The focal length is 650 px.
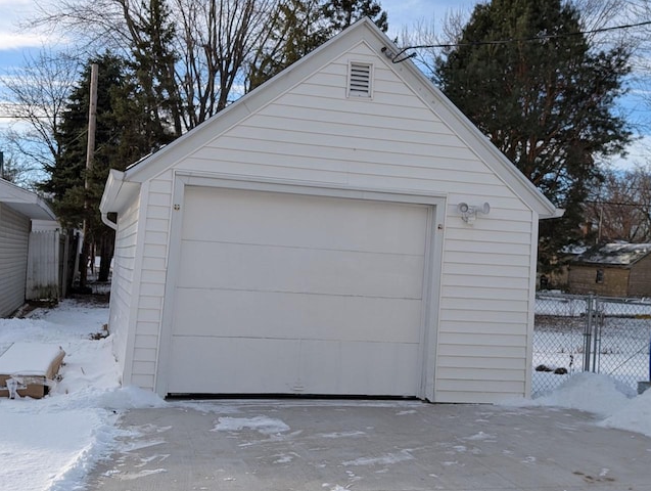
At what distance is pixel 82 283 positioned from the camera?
2366cm

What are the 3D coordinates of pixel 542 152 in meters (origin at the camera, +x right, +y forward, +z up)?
(7.74, 23.20, 3.30)

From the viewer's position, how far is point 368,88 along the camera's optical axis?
25.3ft

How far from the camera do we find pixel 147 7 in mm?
22271

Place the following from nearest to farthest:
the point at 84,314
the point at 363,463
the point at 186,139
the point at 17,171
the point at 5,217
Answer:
1. the point at 363,463
2. the point at 186,139
3. the point at 5,217
4. the point at 84,314
5. the point at 17,171

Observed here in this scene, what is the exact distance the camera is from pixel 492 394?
795 cm

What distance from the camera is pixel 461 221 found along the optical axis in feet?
26.0

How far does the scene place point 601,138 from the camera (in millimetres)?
22492

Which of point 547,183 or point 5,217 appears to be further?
point 547,183

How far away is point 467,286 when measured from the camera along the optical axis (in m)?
7.90

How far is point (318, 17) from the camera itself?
76.3 feet

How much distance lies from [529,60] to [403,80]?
15932mm

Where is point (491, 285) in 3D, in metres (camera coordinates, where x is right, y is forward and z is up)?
(2.03, 7.98, -0.50)

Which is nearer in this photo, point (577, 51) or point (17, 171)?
point (577, 51)

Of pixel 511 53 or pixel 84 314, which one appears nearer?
pixel 84 314

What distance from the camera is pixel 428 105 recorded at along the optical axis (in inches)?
308

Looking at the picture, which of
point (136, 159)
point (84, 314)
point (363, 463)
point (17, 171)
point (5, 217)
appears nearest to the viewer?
point (363, 463)

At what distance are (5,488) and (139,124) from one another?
18.4m

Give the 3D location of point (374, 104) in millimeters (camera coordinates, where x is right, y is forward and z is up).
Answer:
(583, 7718, 1669)

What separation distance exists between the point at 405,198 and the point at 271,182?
1632 mm

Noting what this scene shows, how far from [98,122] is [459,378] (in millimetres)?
22571

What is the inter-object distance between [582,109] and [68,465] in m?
21.9

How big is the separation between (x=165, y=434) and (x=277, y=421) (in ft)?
3.79
